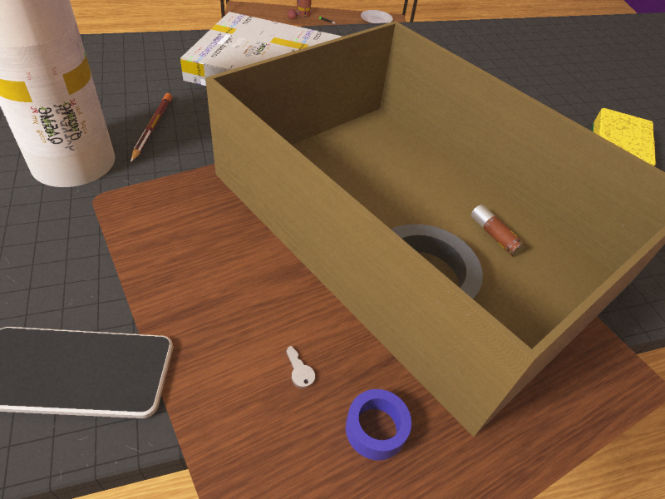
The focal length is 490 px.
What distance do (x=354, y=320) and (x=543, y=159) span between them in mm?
268

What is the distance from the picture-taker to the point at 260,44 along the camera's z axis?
71.4 centimetres

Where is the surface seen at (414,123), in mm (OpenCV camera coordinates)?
(106, -164, 643)

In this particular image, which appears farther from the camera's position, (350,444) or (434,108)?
(434,108)

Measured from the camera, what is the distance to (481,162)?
1.921 ft

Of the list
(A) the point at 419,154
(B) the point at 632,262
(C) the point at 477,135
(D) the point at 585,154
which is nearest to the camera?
(B) the point at 632,262

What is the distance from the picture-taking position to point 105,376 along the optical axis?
382 mm

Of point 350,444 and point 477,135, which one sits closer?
point 350,444

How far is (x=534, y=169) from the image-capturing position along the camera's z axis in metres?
0.535

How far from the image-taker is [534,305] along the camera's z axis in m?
0.475

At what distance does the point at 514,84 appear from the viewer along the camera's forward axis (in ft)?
2.533

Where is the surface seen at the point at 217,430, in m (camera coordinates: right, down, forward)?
(-0.086, 0.136, 0.371)

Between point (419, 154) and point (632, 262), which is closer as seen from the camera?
point (632, 262)

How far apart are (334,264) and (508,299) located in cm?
17.6

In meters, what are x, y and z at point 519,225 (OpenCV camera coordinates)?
(0.208, -0.026, 0.548)

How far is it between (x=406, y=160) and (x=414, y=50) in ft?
0.427

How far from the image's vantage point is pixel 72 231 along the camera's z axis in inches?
19.27

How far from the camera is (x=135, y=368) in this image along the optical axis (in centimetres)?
38.9

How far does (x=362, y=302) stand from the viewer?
429 mm

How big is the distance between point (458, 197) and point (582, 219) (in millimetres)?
131

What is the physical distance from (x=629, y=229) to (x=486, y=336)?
260mm

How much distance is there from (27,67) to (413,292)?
1.257 ft

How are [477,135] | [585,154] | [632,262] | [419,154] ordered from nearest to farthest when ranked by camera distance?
[632,262] → [585,154] → [477,135] → [419,154]
